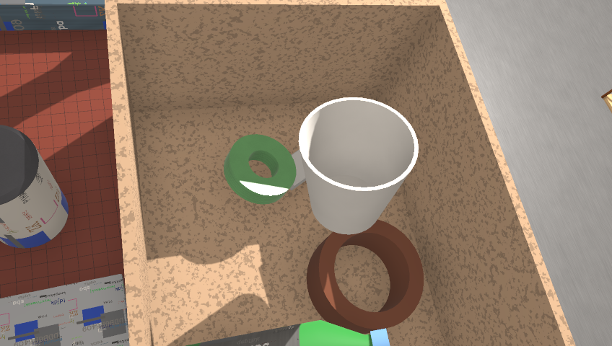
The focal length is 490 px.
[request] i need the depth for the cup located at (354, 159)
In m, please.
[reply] 0.437 metres
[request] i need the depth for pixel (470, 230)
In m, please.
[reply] 0.442 metres
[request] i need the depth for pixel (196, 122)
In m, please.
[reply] 0.533 metres
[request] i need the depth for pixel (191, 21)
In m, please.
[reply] 0.407 metres
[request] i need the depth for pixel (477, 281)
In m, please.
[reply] 0.440 metres
